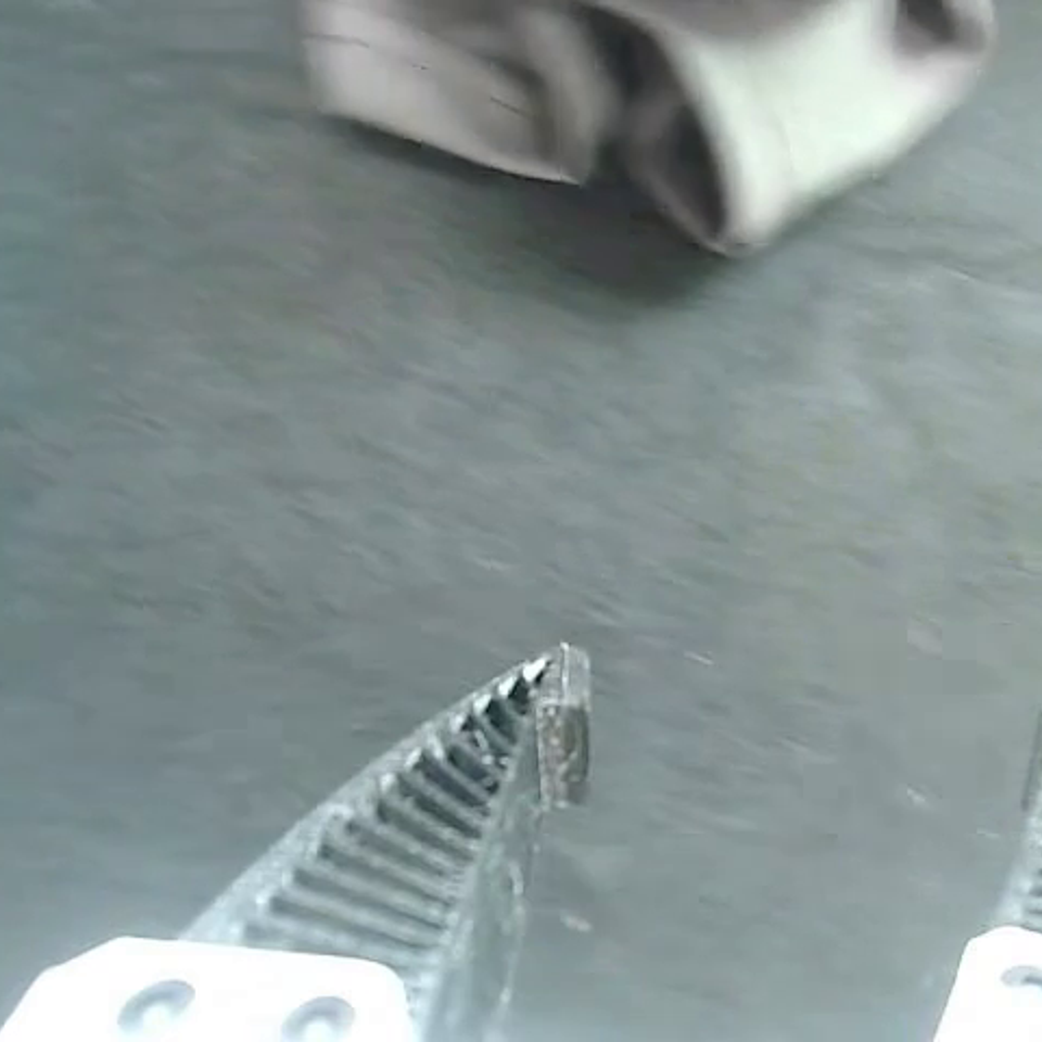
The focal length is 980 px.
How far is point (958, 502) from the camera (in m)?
0.182
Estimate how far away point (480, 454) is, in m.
0.162
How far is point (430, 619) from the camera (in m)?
0.154
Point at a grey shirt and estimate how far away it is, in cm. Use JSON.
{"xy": [650, 90], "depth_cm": 18.0}
